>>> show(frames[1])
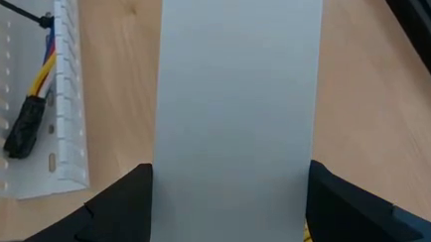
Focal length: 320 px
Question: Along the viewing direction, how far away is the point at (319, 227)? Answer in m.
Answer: Approximately 0.091 m.

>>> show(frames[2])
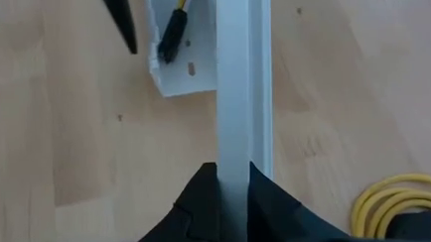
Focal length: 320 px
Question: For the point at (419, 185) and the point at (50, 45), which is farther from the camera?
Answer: The point at (50, 45).

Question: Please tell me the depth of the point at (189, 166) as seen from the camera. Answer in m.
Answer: Approximately 0.244 m.

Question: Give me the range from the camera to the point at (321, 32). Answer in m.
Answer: Approximately 0.275 m.

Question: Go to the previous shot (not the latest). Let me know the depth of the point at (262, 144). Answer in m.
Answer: Approximately 0.104 m.

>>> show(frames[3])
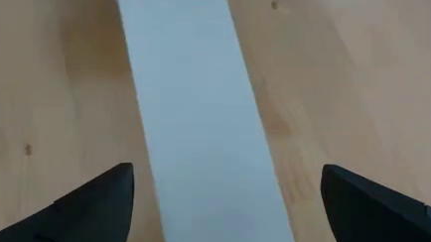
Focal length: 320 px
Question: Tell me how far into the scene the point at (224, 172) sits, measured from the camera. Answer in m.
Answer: Approximately 0.131 m.

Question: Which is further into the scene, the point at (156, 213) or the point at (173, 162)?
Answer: The point at (156, 213).

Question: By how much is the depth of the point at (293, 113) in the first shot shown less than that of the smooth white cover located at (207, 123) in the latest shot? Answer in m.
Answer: 0.032 m.

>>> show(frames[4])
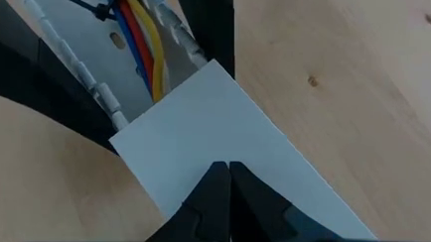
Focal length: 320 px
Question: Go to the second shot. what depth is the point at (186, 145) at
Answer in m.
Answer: Approximately 0.248 m.

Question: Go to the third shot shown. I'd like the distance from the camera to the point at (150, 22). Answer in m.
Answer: Approximately 0.149 m.

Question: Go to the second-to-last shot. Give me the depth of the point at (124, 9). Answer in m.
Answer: Approximately 0.150 m.

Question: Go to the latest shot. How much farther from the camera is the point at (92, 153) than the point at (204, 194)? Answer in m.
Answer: Approximately 0.077 m.

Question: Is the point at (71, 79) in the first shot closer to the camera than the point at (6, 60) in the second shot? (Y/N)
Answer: Y.

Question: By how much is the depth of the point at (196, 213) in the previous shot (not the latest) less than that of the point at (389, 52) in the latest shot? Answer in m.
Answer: 0.041 m.

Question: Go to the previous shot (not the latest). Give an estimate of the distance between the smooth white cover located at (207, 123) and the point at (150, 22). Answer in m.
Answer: Approximately 0.055 m.

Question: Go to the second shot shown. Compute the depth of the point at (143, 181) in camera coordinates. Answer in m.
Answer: Approximately 0.241 m.

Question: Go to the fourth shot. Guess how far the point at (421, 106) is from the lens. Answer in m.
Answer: Approximately 0.159 m.

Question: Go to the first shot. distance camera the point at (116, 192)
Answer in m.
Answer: Approximately 0.082 m.

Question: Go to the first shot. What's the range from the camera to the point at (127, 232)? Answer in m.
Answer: Approximately 0.075 m.

